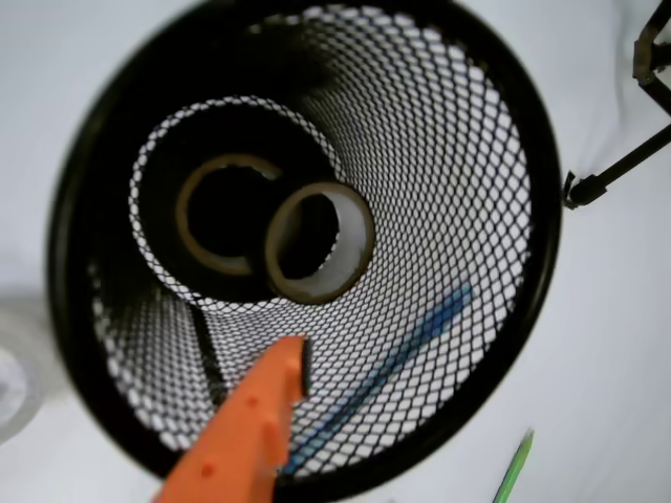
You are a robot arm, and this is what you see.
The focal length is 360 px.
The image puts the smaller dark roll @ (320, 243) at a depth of 15.2 cm.
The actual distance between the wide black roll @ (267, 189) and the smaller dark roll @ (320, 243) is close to 3.1 cm.
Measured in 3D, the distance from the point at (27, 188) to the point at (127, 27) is 6.3 cm.
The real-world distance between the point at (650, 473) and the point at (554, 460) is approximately 26.7 cm.
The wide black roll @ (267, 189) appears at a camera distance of 14.1 cm.
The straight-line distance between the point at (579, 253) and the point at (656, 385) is 28.0 cm.
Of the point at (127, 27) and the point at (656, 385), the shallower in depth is the point at (127, 27).
